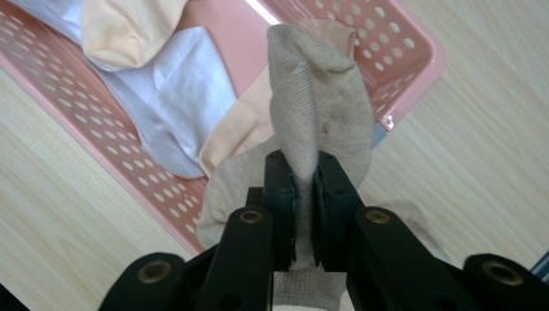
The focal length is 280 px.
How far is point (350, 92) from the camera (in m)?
0.129
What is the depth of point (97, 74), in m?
0.256
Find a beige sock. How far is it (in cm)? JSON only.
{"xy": [128, 26], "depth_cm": 22.9}
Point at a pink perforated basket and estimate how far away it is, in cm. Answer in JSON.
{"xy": [399, 57], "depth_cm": 21.6}
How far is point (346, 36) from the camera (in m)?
0.232
